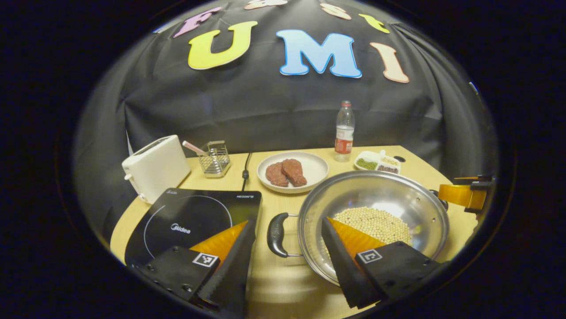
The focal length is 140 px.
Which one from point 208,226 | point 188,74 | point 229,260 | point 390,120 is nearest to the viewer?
point 229,260

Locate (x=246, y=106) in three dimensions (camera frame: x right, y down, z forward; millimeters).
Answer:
(-149, -252, 518)

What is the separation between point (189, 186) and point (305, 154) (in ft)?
1.416

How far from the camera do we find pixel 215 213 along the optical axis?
224mm

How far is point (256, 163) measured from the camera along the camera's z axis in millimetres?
524

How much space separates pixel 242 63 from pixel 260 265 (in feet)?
2.287

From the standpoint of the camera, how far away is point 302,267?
0.561 ft

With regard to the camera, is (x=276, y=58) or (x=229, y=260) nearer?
(x=229, y=260)

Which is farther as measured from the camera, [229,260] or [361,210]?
[361,210]

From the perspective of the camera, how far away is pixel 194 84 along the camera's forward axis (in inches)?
16.94

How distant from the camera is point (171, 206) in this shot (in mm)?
232

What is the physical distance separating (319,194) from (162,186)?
1.472ft

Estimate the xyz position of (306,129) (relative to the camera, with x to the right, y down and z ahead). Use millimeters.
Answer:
(101, -159, 581)

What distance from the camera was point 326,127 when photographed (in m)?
0.572

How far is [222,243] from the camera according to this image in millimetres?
94

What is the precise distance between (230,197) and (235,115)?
41.0 cm

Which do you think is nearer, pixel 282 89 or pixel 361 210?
pixel 361 210

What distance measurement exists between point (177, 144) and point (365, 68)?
2.804 ft

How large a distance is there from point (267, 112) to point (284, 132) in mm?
122

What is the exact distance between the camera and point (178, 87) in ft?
1.375

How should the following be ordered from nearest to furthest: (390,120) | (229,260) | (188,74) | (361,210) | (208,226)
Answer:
(229,260) < (208,226) < (361,210) < (188,74) < (390,120)

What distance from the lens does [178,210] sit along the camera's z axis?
8.77 inches

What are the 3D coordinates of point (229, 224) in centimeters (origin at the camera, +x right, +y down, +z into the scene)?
(-9.0, 11.8, 20.4)
